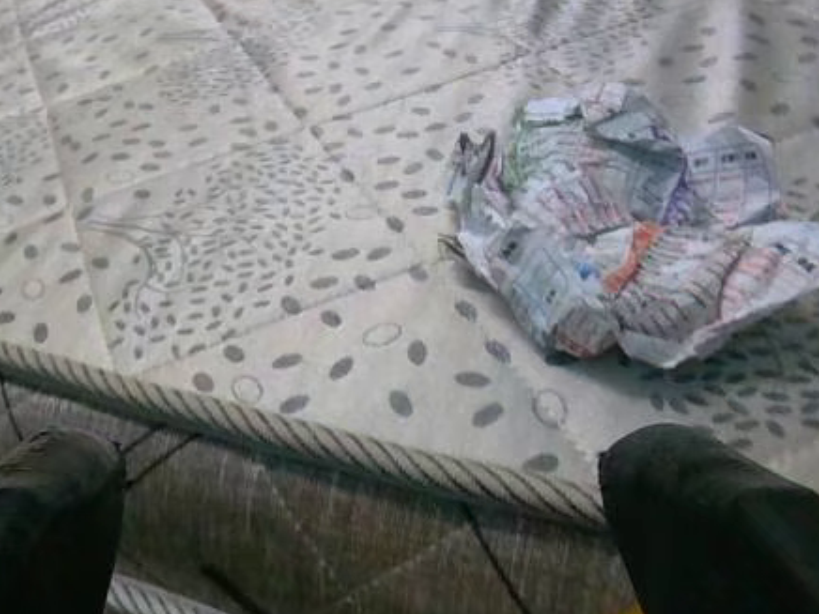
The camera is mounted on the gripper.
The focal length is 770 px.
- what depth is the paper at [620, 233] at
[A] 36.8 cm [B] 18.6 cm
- B
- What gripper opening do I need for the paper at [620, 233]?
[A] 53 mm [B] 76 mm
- B
